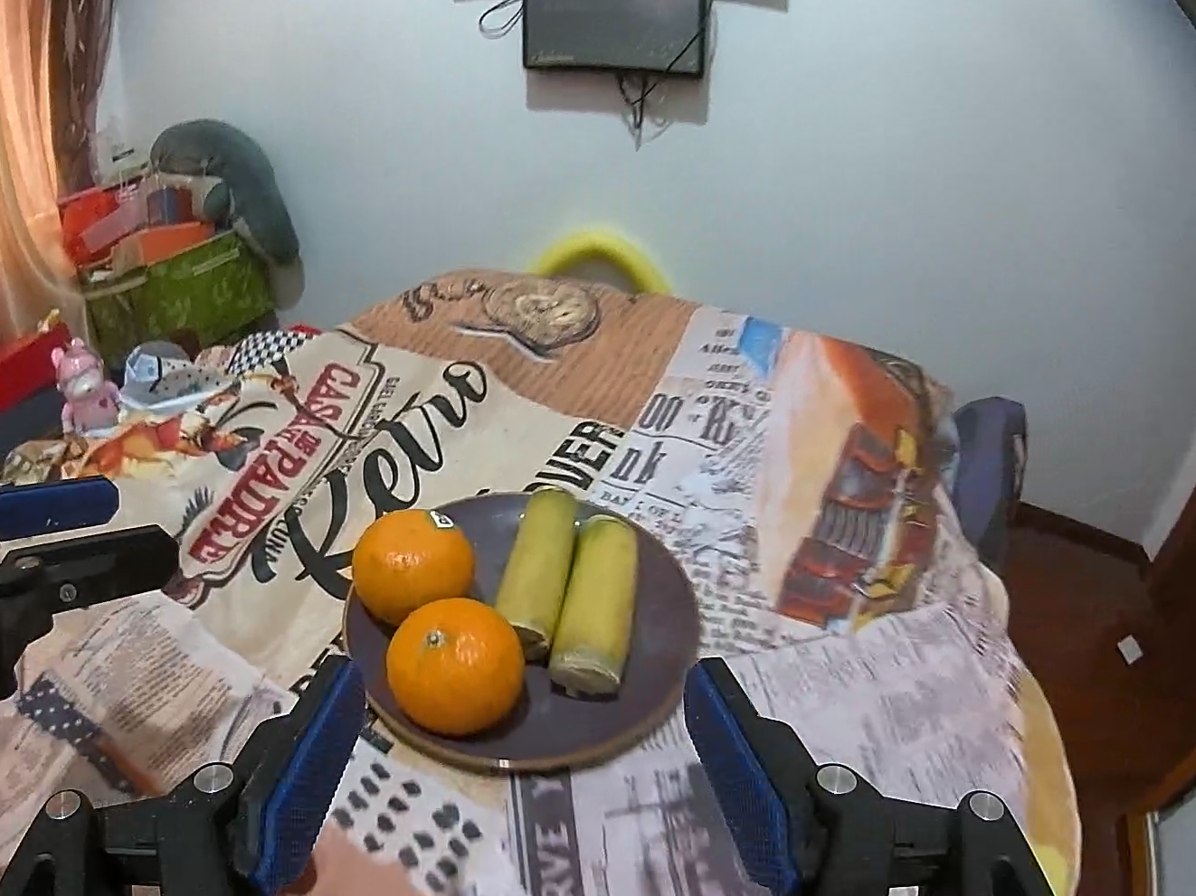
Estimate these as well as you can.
width of the small orange fruit at 454,658 (centimetres): 6.1
the small orange fruit at 454,658 → the newspaper-print cloth at 775,455 length (centimetres): 32.9
distance from camera to the dark round plate (centimetres): 25.7
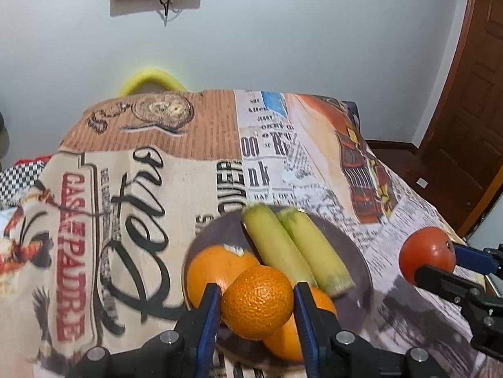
width of the orange at 259,302 (centimetres): 3.4
the dark plate at 225,230 → the newspaper-print cloth at 82,269 length (centimetres): 17.2
distance from camera to the orange at 259,302 (centimetres): 10.0
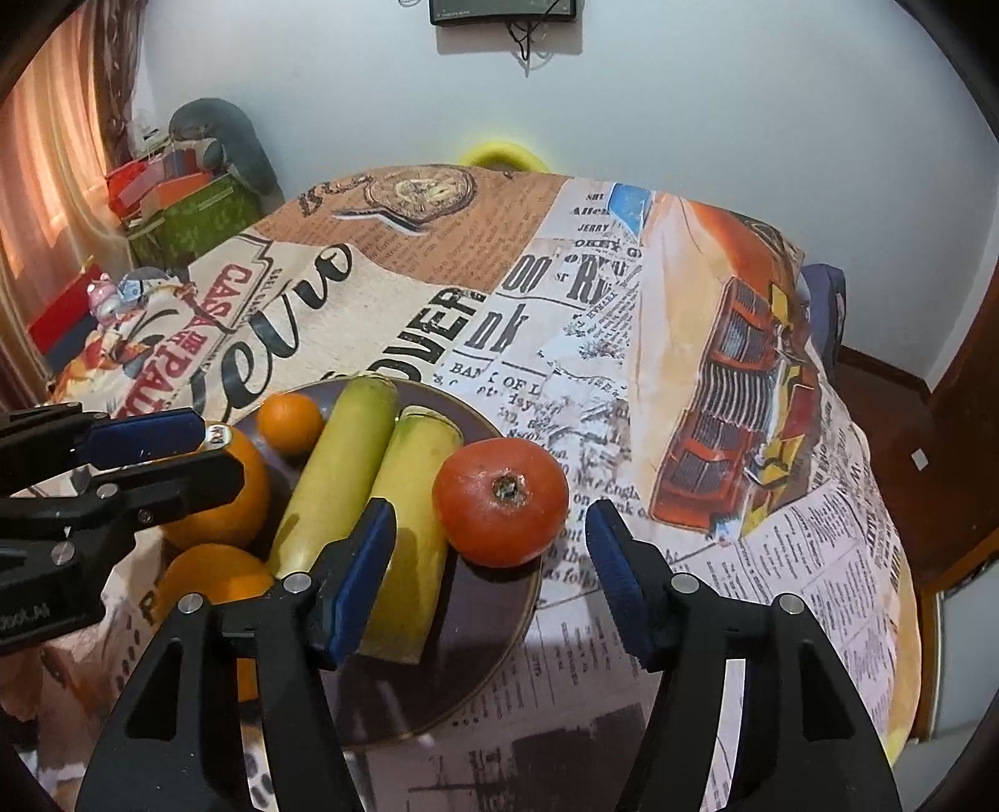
the shiny red tomato at 501,495 → the dark round plate at 379,703 length (centimetres): 9.6
distance from camera to the newspaper-print cloth (centimetres): 26.5
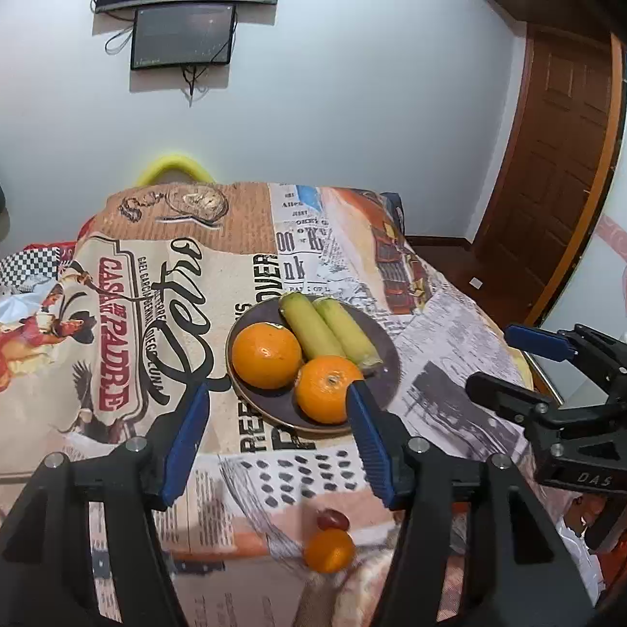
the newspaper-print cloth at 134,323 → the orange at 266,358 length (centimetres): 18.9
distance from camera to the newspaper-print cloth (centimetres): 34.2
